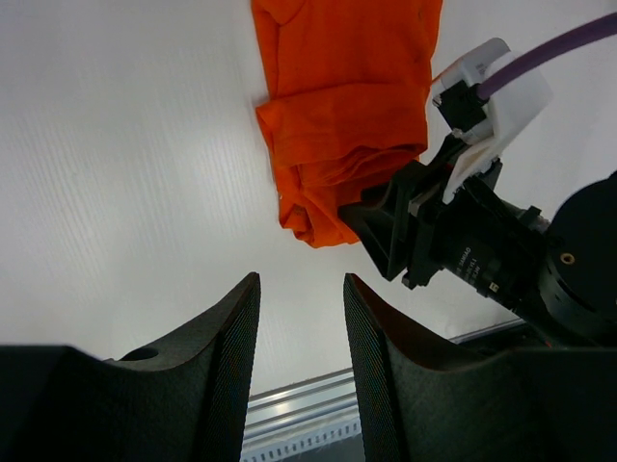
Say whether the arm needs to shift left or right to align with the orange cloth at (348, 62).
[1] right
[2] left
[1]

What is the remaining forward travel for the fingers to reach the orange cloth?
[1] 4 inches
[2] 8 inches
[2]

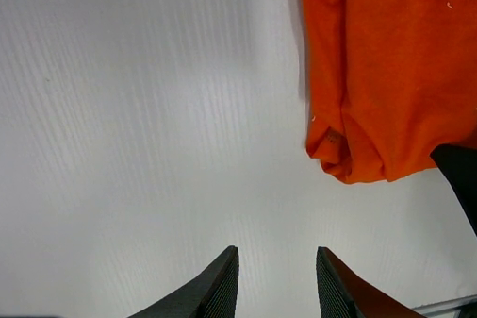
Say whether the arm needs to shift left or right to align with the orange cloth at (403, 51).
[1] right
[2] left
[1]

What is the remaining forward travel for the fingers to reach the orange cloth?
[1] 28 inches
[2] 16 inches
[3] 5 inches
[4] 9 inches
[3]

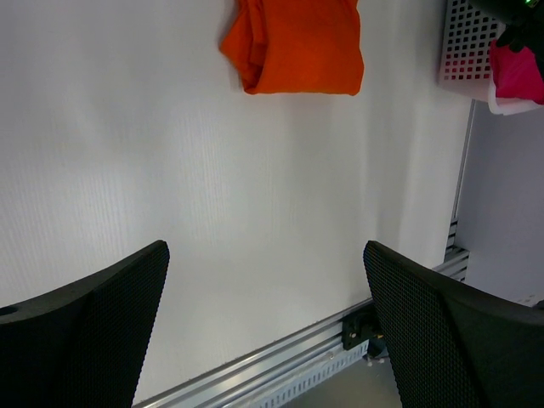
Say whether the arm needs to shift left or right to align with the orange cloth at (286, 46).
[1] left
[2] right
[2]

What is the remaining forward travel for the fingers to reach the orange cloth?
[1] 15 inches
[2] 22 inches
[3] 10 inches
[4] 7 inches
[3]

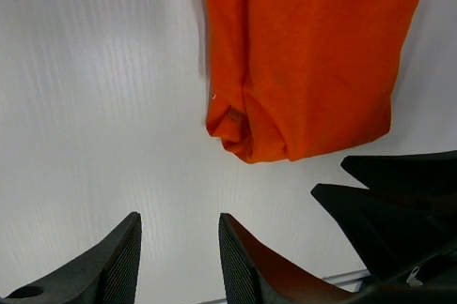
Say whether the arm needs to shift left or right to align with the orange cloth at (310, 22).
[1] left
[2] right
[2]

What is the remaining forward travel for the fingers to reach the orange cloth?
5 inches

